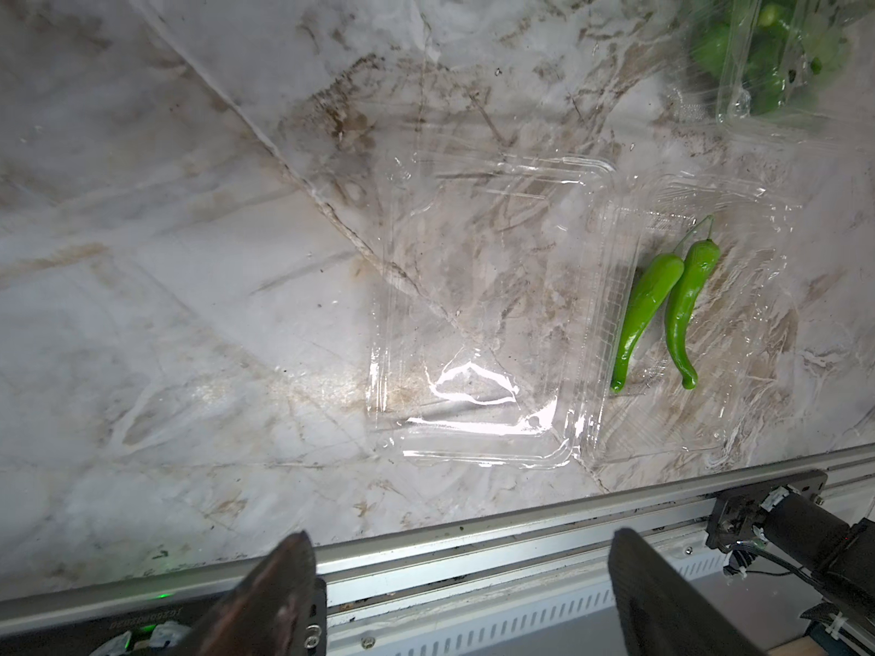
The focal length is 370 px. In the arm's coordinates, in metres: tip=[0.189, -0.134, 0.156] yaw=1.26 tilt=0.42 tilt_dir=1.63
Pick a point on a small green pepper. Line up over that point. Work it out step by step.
Small green pepper: pixel (701, 258)
Going straight down, the gripper lands at: (372, 354)
Offset right in the picture ≈ 0.232 m
Offset up in the picture ≈ 0.045 m
Picture right, in the arm's axes = (cos(yaw), sin(yaw)) = (cos(1.26), sin(1.26)) = (0.306, 0.952)
Picture up, in the arm's axes = (-sin(yaw), cos(yaw)) = (-0.952, 0.306)
Move = offset right × picture right + offset up × picture up = 0.232 × (0.306, 0.952) + 0.045 × (-0.952, 0.306) = (0.028, 0.235) m
Goal = tip + move = (0.189, -0.134) + (0.028, 0.235) = (0.217, 0.101) m
Distance to move = √(0.028² + 0.235²) = 0.237 m
Lined up already (within 0.02 m)? 0.237 ≥ 0.02, so no
